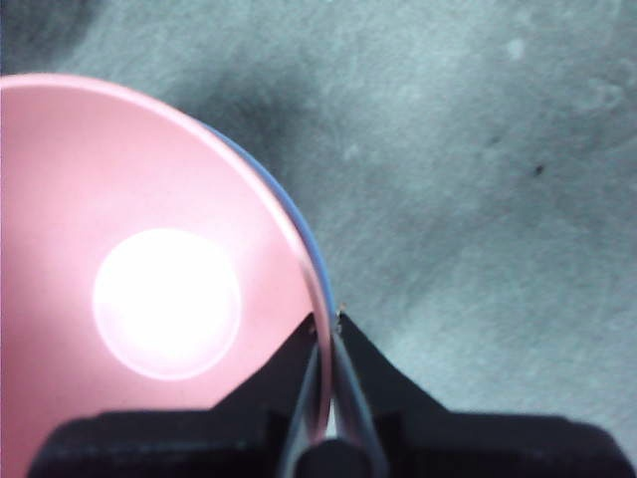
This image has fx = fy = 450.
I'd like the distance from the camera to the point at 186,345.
The point at 186,345 has a depth from the camera of 180 mm.
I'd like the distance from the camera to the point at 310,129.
The point at 310,129 has a depth from the camera of 203 mm.
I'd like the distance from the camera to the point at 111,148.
The point at 111,148 has a depth from the camera of 142 mm.
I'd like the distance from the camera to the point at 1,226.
The point at 1,226 has a depth from the camera of 148 mm.
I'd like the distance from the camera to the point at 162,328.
The point at 162,328 has a depth from the camera of 179 mm.
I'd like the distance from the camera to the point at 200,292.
The point at 200,292 has a depth from the camera of 177 mm.
